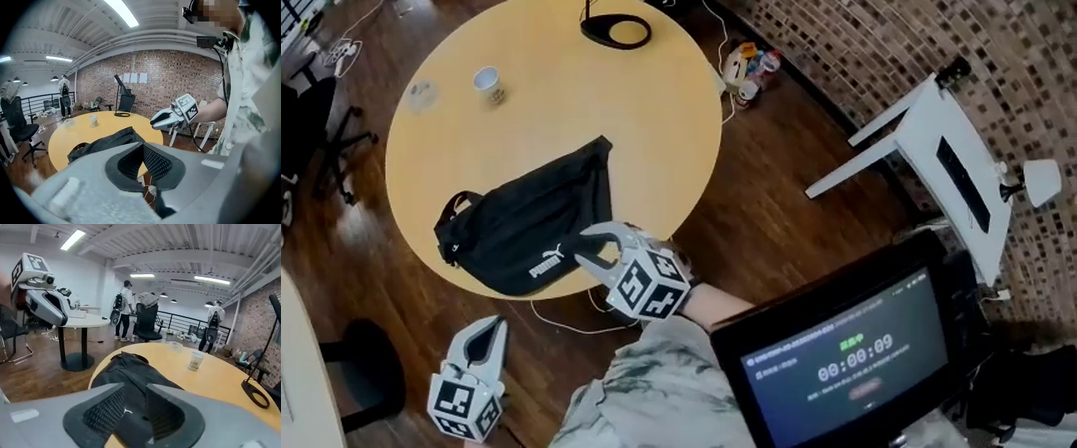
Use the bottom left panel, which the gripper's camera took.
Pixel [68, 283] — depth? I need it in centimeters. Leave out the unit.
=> 292
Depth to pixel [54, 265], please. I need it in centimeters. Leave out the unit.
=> 233
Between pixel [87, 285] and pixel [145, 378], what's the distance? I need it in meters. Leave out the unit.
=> 4.36
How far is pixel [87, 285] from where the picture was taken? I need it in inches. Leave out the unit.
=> 136
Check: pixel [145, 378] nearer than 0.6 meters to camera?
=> Yes
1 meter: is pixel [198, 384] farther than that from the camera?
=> No
